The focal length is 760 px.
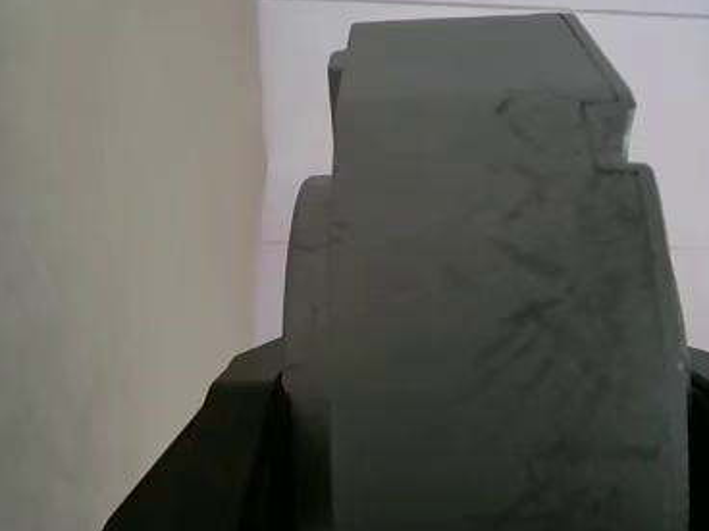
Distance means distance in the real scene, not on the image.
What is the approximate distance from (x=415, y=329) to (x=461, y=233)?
1.1cm

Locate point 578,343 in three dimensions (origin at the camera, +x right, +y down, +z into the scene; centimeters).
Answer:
(2.1, 0.7, 6.9)

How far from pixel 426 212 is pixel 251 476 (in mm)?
30

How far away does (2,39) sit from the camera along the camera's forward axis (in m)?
0.18

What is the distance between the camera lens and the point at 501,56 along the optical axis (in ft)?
0.30

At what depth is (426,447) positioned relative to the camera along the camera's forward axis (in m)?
0.07

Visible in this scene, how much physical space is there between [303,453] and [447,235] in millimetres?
27

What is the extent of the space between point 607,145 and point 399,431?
3.6cm

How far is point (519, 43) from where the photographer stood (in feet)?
0.31

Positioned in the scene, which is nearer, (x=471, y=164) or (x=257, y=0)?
(x=471, y=164)

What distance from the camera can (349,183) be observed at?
0.257 feet

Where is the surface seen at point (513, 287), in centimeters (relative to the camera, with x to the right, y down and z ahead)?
(1.5, 0.2, 7.2)

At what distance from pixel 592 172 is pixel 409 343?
0.03 m

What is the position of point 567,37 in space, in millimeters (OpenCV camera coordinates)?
(27, -29, 95)

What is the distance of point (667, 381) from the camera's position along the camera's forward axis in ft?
0.22

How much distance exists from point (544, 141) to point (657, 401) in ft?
0.09

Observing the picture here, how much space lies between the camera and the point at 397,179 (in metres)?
0.08

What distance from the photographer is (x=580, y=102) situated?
0.08m

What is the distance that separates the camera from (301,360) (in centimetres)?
7.8

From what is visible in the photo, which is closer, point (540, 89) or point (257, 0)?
point (540, 89)

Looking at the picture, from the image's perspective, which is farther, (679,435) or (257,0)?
(257,0)
